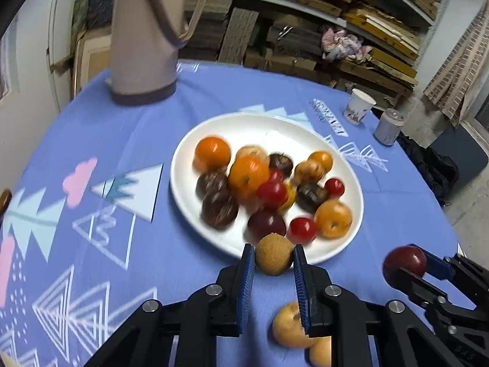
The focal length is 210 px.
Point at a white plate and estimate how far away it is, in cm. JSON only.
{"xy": [238, 125], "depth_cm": 32.6}
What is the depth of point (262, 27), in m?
1.184
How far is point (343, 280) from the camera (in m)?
0.234
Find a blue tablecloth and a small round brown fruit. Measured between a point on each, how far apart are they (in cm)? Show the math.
Blue tablecloth: at (177, 108), depth ≈ 35.9 cm
Small round brown fruit: at (274, 254), depth ≈ 12.1 cm
Difference across the image ≈ 28.2 cm
Depth difference = 35.9 - 12.1 = 23.8 cm
Total distance = √(difference across the image² + depth difference²) = √(28.2² + 23.8²) = 36.9 cm
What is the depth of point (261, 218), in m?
0.207
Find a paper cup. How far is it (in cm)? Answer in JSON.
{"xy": [361, 110], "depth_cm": 49.7}
